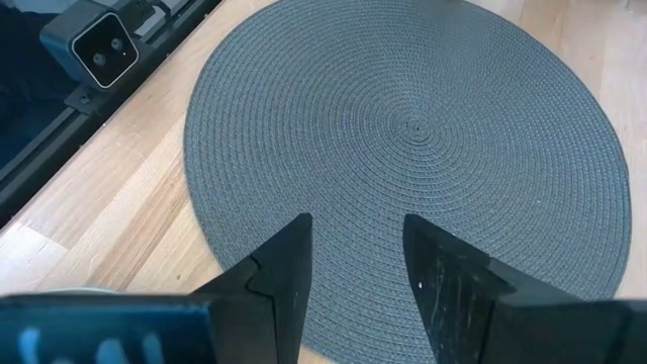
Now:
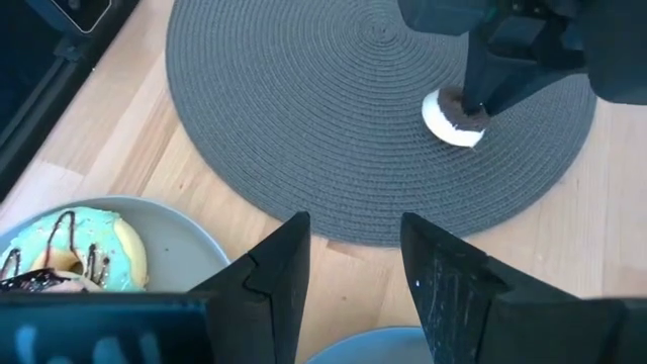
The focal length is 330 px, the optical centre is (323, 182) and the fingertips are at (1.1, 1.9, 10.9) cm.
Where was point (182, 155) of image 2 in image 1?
[186, 238]
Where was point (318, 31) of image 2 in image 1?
[351, 119]
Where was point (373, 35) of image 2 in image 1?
[406, 132]
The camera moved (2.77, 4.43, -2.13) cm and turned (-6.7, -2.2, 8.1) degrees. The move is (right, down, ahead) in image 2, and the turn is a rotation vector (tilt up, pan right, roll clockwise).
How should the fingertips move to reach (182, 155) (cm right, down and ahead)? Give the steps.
Same point in image 1: (186, 238)
Lens distortion: small
Without the rotation = (186, 238) rotated by (6.7, 2.2, -8.1) degrees = (209, 216)
Parallax in y = 216 - 155 = 61 px
Pixels from centre = 216 - 182 = 34 px
Depth = (focal length · move down - pixels from centre · move ahead) / parallax = (330 · 4.43 - 34 · (-2.13)) / 61 = (1461.9 - (-72.42)) / 61 = 1534.32 / 61 = 25.2 cm
Right of the camera = (x - centre x) · depth / focal length = (182 - 323) · 25.2 / 330 = -10.8 cm
Down from the camera = (y - centre y) · depth / focal length = (155 - 182) · 25.2 / 330 = -2.1 cm
From the fingertips = (right, down, depth) - fingertips = (-10.8, -2.1, 25.2) - (1.1, 1.9, 10.9) = (-11.9, -4.0, 14.3) cm
Would closing now pinch that exact spot? no
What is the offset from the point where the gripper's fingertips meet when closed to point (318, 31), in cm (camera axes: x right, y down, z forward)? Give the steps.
Same point in image 1: (351, 119)
Lens distortion: small
Without the rotation = (351, 119) rotated by (6.7, 2.2, -8.1) degrees = (353, 73)
Parallax in y = 73 - 31 = 42 px
Pixels from centre = 73 - 182 = -109 px
Depth = (focal length · move down - pixels from centre · move ahead) / parallax = (330 · 4.43 - (-109) · (-2.13)) / 42 = (1461.9 - 232.17) / 42 = 1229.73 / 42 = 29.3 cm
Right of the camera = (x - centre x) · depth / focal length = (318 - 323) · 29.3 / 330 = -0.4 cm
Down from the camera = (y - centre y) · depth / focal length = (31 - 182) · 29.3 / 330 = -13.4 cm
From the fingertips = (right, down, depth) - fingertips = (-0.4, -13.4, 29.3) - (1.1, 1.9, 10.9) = (-1.5, -15.3, 18.4) cm
Would closing now pinch that exact spot? no
